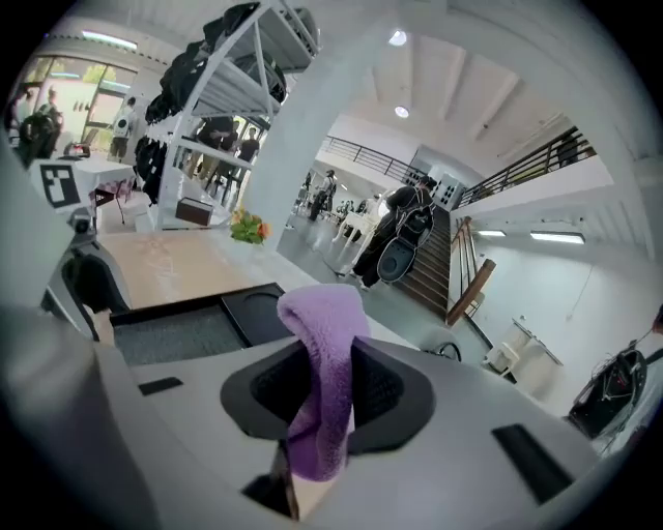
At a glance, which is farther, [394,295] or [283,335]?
[394,295]

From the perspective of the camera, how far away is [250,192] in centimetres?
79.1

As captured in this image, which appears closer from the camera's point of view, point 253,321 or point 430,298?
point 253,321

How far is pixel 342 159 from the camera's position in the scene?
516.9 centimetres

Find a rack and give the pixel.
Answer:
(224, 74)

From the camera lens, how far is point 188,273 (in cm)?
27.0

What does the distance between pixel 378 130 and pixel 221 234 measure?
6393 millimetres

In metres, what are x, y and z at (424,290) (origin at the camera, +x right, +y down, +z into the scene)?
(1.665, 0.547, 2.580)

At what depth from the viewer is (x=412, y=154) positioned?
4498mm

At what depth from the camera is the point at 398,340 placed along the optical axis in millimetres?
432

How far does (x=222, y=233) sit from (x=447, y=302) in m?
3.343

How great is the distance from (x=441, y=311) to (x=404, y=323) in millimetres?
1306

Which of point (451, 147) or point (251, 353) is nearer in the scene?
point (251, 353)

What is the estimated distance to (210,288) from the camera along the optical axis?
0.912 feet

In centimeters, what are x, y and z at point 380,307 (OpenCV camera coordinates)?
(56.5, 56.0, 174.9)

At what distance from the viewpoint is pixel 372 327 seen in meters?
0.437

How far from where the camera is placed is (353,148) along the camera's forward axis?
16.318 ft

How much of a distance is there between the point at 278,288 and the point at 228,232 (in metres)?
0.413
